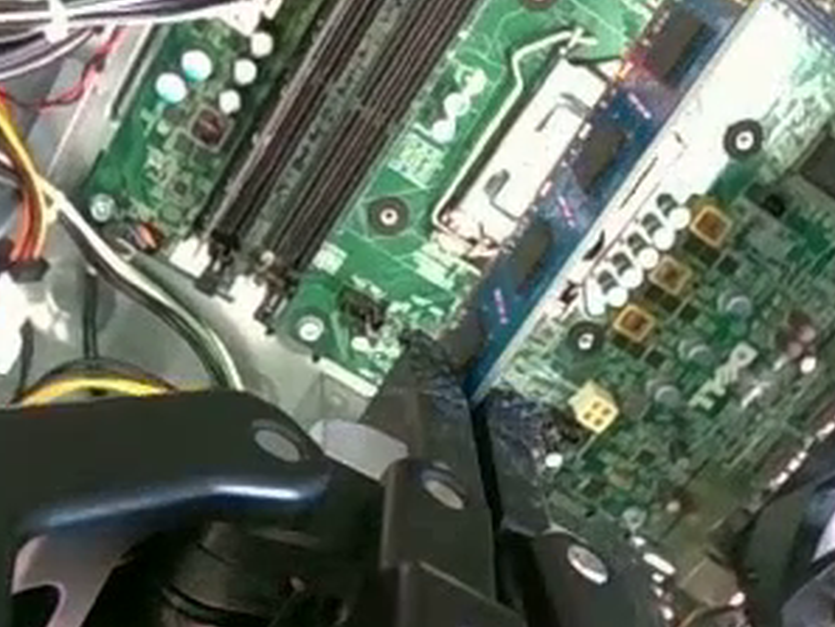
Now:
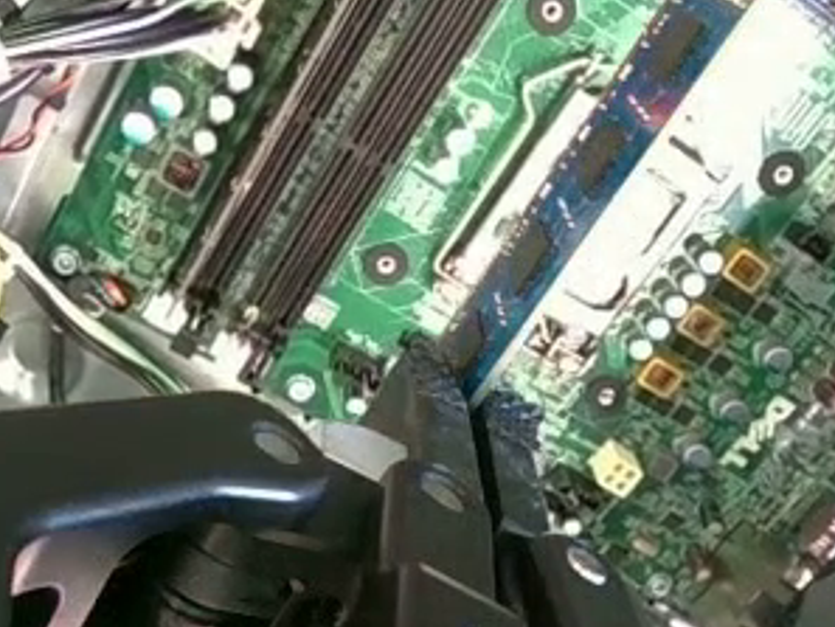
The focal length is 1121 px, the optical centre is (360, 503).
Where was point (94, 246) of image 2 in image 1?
[127, 195]
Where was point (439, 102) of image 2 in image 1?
[438, 70]
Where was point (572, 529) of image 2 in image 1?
[554, 465]
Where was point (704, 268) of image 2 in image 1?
[673, 223]
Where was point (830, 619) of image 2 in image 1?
[781, 537]
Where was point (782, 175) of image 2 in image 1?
[744, 141]
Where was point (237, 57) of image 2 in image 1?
[260, 25]
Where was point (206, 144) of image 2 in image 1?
[231, 103]
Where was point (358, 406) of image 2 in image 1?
[362, 346]
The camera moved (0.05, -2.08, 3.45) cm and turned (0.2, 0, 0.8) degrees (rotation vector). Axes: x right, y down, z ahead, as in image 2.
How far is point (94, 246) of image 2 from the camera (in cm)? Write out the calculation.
Same point in image 1: (127, 195)
Lens distortion: small
Without the rotation = (127, 195) rotated by (-0.2, 0, -0.8) degrees = (123, 202)
Shift in y = 202 - 246 = -44 px
Pixels from centre = 202 - 503 = -301 px
Depth = (focal length × move down - pixels from centre × move ahead) / shift = (1121 × (-2.08) - (-301) × 3.45) / (-44) = (-2331.68 - (-1038.45)) / (-44) = -1293.23 / (-44) = 29.4 cm
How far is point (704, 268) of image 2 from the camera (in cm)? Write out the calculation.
Same point in image 1: (673, 223)
Lens distortion: small
Without the rotation = (673, 223) rotated by (-0.2, 0, -0.8) degrees = (669, 223)
Shift in y = 223 - 268 = -45 px
Pixels from centre = 223 - 503 = -280 px
Depth = (focal length × move down - pixels from centre × move ahead) / shift = (1121 × (-2.08) - (-280) × 3.45) / (-45) = (-2331.68 - (-966)) / (-45) = -1365.68 / (-45) = 30.3 cm
